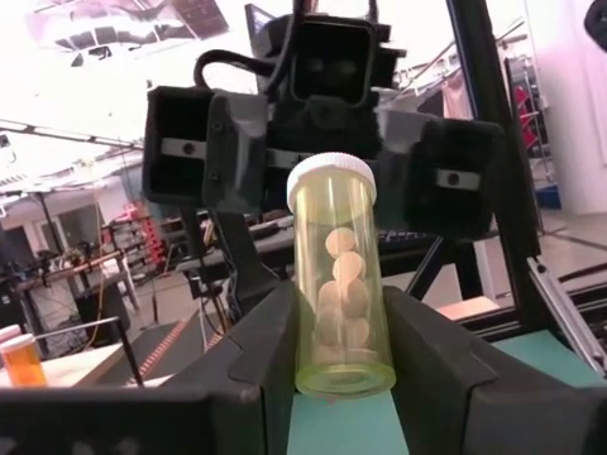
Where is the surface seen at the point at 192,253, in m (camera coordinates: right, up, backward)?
(-0.305, -0.071, -1.125)

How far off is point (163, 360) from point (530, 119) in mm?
4022

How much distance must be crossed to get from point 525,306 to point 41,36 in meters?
4.042

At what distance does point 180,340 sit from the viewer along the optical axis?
132.09 inches

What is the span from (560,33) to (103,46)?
397.4cm

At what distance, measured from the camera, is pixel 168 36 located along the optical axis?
363.7 cm

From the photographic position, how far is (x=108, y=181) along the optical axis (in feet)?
15.218

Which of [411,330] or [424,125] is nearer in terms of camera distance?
[411,330]

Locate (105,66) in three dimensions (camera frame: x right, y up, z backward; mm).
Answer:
(-1819, 1481, -3736)

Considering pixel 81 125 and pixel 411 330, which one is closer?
pixel 411 330

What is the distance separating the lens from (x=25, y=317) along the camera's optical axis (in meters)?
3.657

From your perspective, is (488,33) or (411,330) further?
(488,33)

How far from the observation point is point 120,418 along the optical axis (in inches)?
1.40

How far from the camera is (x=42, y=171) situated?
14.161 feet

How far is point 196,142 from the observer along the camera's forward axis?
21.1 centimetres

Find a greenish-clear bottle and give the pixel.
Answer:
(335,303)

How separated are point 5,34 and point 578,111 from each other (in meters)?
4.798

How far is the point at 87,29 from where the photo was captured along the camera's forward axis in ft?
11.084
